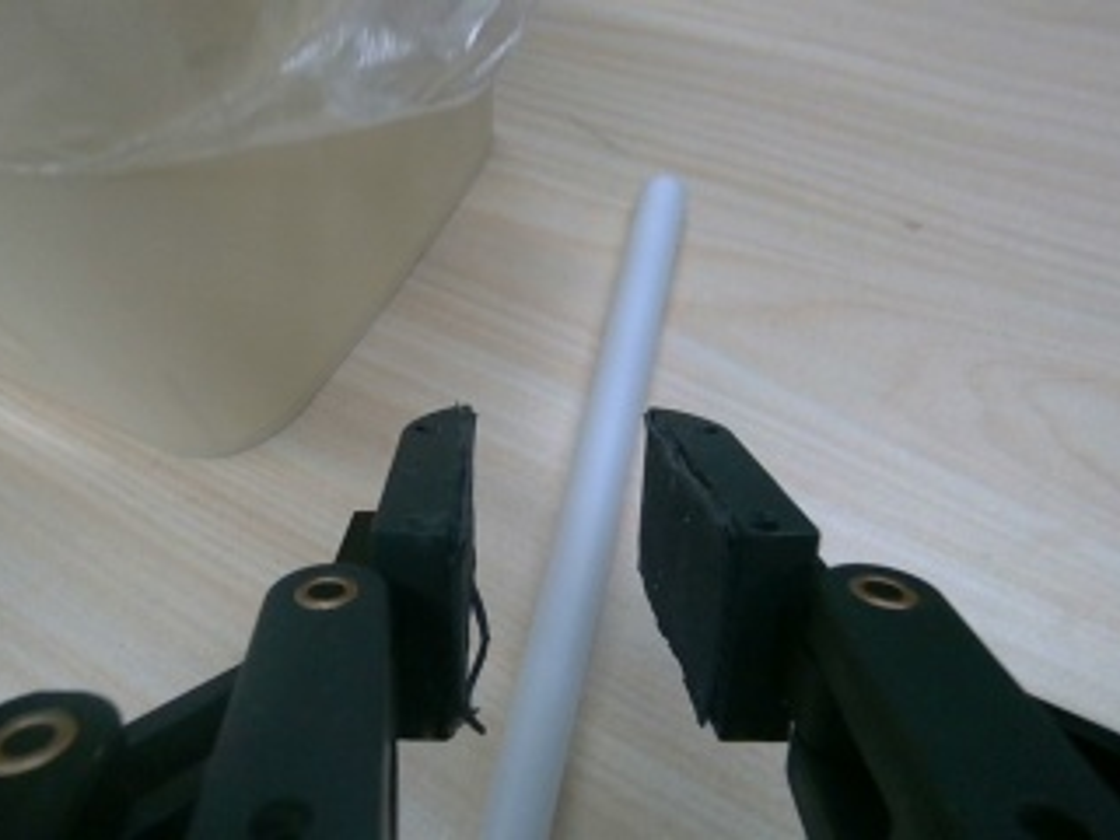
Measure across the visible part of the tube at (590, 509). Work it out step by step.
Real span ≈ 1.3 cm
Edges: (564, 503), (622, 517)
Apparent span = √((622 − 564)² + (517 − 503)²) = 60 px
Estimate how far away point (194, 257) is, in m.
0.12
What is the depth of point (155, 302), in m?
0.13
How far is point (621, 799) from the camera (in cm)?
13.5
